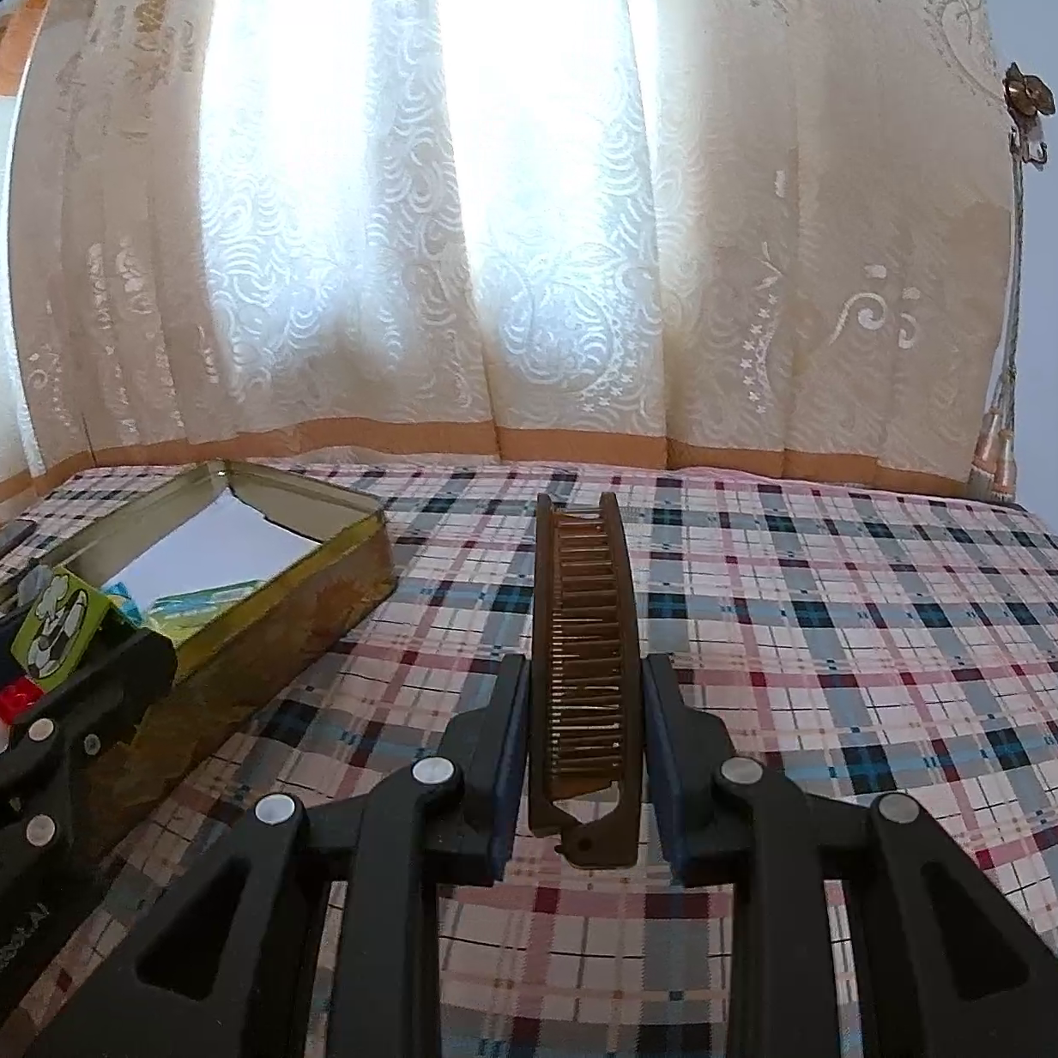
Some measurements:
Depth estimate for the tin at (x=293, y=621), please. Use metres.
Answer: 0.212 m
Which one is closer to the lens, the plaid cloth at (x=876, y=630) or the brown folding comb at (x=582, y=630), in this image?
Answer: The brown folding comb
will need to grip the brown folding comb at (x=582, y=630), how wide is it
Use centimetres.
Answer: 2.4 cm
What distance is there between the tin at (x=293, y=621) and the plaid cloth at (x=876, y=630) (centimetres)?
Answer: 29.9 cm
